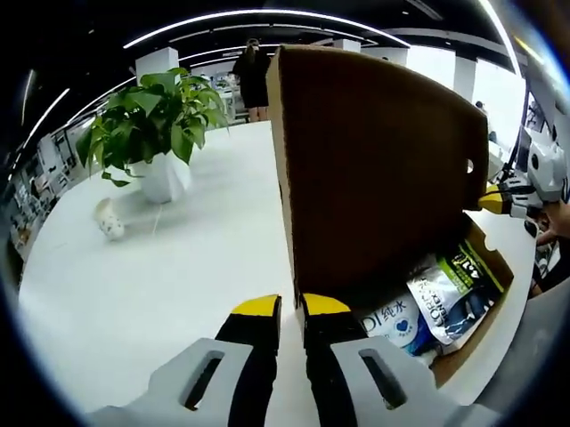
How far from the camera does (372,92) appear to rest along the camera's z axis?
0.080m

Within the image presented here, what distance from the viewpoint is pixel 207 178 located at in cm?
46.0

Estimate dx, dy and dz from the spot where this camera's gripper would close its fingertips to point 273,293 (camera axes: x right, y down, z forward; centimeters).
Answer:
(-2.1, 5.8, 10.9)

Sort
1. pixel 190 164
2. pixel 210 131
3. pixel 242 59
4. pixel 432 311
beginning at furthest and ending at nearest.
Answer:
pixel 242 59, pixel 210 131, pixel 190 164, pixel 432 311

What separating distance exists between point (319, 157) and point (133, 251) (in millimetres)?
395

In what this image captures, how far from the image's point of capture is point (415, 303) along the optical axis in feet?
0.558

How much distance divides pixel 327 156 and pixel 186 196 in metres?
0.412

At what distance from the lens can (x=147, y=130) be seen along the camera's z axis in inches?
9.64

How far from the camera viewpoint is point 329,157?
0.313 ft

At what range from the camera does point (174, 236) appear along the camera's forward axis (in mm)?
308

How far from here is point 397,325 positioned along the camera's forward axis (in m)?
0.158

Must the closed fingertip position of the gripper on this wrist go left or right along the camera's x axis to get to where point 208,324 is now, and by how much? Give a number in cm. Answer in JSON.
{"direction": "left", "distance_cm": 10.5}

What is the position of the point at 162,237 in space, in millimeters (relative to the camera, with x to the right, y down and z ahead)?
(-255, 51, 306)

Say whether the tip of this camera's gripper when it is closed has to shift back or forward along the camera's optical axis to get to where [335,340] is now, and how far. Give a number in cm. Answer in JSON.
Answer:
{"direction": "back", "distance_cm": 6.6}

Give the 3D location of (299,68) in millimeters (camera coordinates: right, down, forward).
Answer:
(3, -63, 65)

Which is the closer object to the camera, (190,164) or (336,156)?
(336,156)

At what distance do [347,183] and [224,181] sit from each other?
39.2cm

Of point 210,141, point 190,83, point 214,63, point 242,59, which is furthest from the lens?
point 214,63

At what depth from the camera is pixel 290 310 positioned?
0.214m

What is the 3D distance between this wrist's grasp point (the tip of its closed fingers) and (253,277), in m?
0.143

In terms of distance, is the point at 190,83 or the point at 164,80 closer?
the point at 164,80

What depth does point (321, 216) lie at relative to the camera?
116mm

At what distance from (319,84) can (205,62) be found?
7.107 m

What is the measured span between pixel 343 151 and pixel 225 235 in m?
0.269

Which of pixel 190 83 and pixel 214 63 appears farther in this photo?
pixel 214 63

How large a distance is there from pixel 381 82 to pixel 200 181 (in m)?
0.474

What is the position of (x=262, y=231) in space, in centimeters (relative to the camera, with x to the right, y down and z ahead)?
(-5.0, 3.5, 31.9)
